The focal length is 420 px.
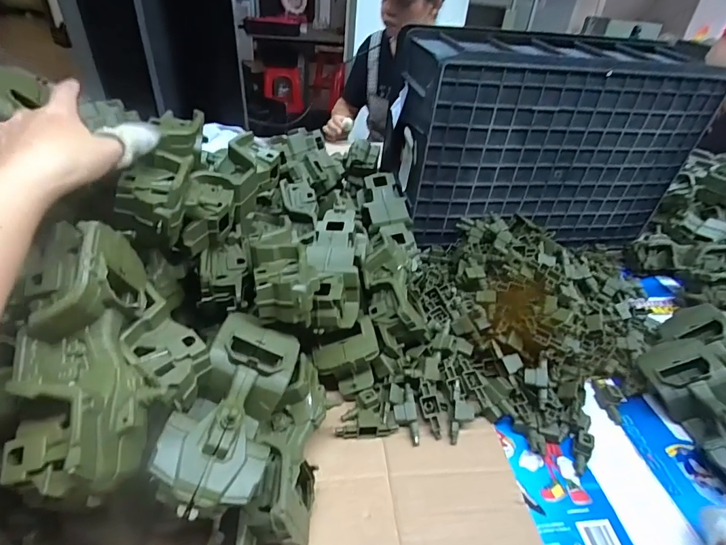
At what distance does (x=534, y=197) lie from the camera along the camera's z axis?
2.357 ft

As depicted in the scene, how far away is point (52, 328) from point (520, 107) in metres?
0.619

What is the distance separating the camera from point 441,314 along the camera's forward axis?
1.877 feet

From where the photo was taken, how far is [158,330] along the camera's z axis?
0.334 m

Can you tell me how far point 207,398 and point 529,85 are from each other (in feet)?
1.896

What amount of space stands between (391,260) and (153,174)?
31.2cm

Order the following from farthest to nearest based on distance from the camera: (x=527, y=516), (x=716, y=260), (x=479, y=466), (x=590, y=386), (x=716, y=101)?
1. (x=716, y=260)
2. (x=716, y=101)
3. (x=590, y=386)
4. (x=479, y=466)
5. (x=527, y=516)

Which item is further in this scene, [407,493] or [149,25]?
[149,25]

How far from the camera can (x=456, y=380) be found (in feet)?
1.604

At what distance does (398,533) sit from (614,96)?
0.656 metres

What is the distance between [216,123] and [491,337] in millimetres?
988

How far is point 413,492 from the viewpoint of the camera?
0.418 meters

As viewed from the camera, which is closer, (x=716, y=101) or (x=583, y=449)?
(x=583, y=449)

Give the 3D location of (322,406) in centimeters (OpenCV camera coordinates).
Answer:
(-4.2, 13.6, 42.2)

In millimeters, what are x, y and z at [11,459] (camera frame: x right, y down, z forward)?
(-198, 106, 232)

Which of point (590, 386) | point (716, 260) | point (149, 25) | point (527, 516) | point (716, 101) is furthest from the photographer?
point (149, 25)

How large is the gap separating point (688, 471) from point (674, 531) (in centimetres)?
7.2

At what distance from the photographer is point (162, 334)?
332 mm

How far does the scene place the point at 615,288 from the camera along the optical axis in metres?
0.661

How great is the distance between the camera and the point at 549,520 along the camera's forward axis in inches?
16.05

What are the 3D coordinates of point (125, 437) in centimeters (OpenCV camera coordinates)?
(-15.0, 10.4, 26.0)

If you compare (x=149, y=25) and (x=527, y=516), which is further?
(x=149, y=25)

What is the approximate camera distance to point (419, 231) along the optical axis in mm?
711
